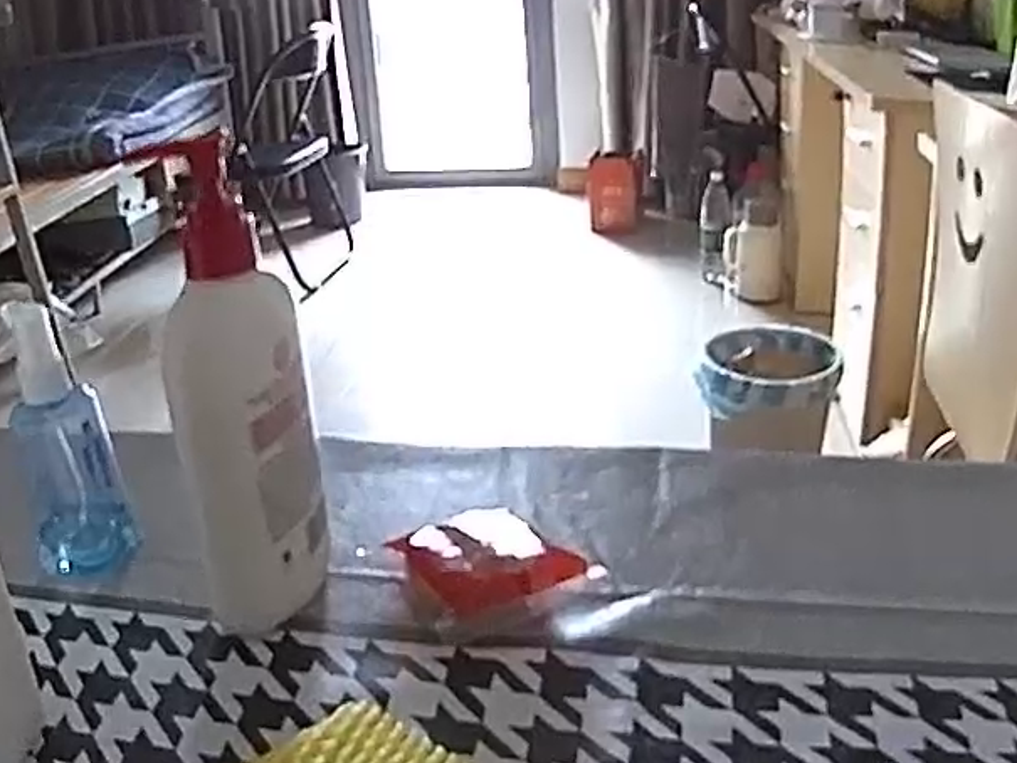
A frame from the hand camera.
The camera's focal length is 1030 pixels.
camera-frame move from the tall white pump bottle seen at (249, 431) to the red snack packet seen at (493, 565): 9 cm right, 5 cm down and 3 cm forward
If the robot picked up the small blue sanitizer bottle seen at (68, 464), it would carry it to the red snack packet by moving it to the right in the frame.
